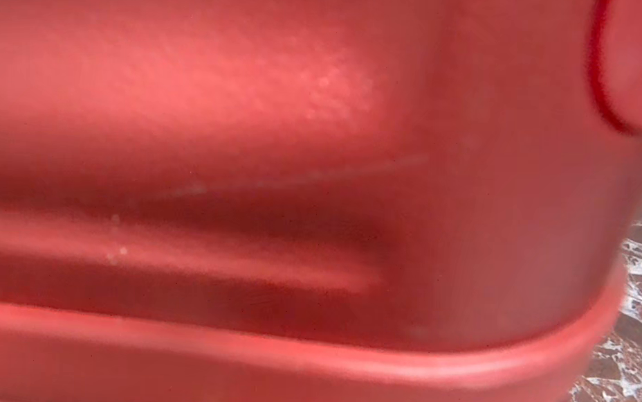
1. Please tell me the depth of pixel (74, 312) as seen from the camera. I need it in centimetres.
Around 6.8 centimeters.
2. What's the camera depth reading for pixel (52, 168)? I need it in centimetres.
Around 5.7 centimeters.
3. At what distance from the camera does pixel (119, 186) appear? I need it in centimetres.
Around 5.9 centimeters.
4. Work out how far pixel (364, 382) is from the camera's viewpoint. I need it in centimetres.
Around 6.9 centimeters.
5. How far back from the lens is pixel (234, 252)? I need it in centimetres.
Around 6.5 centimeters.
